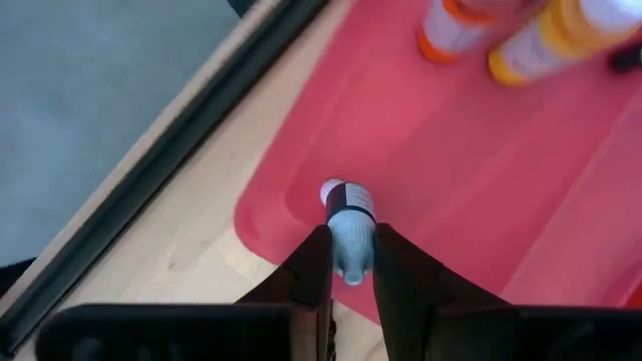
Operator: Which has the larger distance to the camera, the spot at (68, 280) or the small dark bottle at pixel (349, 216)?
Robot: the spot at (68, 280)
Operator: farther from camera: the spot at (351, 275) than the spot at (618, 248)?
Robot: no
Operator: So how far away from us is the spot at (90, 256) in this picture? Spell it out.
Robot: twenty-four centimetres
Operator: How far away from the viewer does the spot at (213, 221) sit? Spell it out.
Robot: twenty-four centimetres
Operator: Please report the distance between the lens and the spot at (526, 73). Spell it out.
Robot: nineteen centimetres
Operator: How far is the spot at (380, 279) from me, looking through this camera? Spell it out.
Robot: nine centimetres
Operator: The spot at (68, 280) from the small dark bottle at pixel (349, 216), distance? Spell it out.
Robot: twenty-five centimetres
